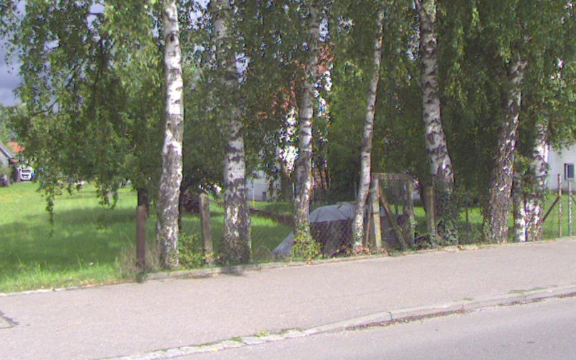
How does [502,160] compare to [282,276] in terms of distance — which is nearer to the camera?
[282,276]

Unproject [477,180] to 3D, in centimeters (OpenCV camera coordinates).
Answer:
(331, 0, 1286)

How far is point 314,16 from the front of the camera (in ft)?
29.0

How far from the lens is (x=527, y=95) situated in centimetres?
1222

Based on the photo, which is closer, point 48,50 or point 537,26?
point 537,26

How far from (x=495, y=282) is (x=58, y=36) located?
30.3 feet

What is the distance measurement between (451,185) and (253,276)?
488 cm

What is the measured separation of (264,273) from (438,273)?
2125 mm

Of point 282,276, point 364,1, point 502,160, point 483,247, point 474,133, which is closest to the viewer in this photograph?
point 282,276

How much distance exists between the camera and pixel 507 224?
43.0 feet

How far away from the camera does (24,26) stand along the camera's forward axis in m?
12.6

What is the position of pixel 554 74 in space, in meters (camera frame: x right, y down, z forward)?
(4.09, -1.58, 11.28)

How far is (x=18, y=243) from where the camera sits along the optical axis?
19.3 m

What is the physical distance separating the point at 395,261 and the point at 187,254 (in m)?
2.81

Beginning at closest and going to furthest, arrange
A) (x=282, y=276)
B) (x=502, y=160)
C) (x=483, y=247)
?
(x=282, y=276) → (x=483, y=247) → (x=502, y=160)

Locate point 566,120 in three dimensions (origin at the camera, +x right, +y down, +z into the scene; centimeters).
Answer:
(507, -105, 1346)

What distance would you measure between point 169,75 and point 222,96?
1400 millimetres

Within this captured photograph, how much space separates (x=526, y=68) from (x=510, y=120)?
163cm

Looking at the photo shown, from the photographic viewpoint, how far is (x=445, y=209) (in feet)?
38.8

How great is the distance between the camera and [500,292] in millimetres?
7881

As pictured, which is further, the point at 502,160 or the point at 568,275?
the point at 502,160

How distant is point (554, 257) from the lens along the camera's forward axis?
10231mm

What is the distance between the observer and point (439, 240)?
11.7m
